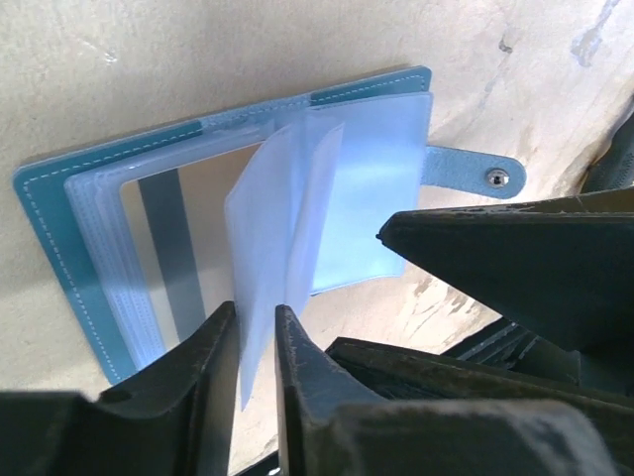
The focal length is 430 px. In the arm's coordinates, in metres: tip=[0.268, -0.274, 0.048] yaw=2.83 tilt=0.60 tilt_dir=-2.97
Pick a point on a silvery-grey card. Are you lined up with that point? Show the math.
Silvery-grey card: at (175, 248)
Where the gripper would land, going straight down: (222, 270)
Gap right in the image: about -0.018 m
Gap up in the image: about 0.016 m
Image right, in the arm's axes = (cos(yaw), sin(yaw)) = (cos(2.83), sin(2.83)) = (-0.952, 0.307)
Image up, in the arm's axes = (-sin(yaw), cos(yaw)) = (-0.307, -0.952)
Move = gap right * image right + gap up * image up = -0.018 * (-0.952, 0.307) + 0.016 * (-0.307, -0.952) = (0.012, -0.021) m
Goal = tip + move = (0.268, -0.274) + (0.012, -0.021) = (0.280, -0.295) m
Length of the move = sqrt(0.012^2 + (-0.021)^2) = 0.024 m
Lined up (within 0.02 m)? 0.024 >= 0.02, so no
